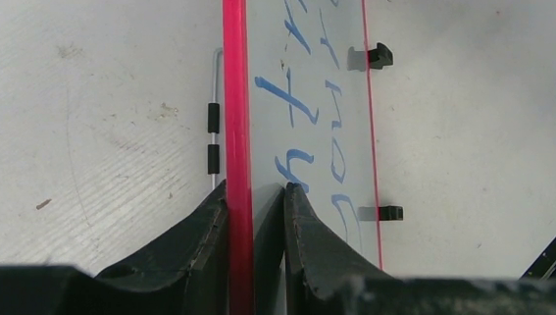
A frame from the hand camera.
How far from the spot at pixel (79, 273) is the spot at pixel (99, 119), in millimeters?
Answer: Approximately 352 mm.
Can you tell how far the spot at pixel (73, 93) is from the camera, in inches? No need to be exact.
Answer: Approximately 14 in.
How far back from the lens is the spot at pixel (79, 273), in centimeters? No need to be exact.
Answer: Approximately 4 cm.
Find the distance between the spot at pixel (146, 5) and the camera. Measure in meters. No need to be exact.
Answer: Approximately 0.38 m.
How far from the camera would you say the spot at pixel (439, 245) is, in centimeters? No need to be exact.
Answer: Approximately 43 cm.
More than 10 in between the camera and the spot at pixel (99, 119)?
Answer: Yes.
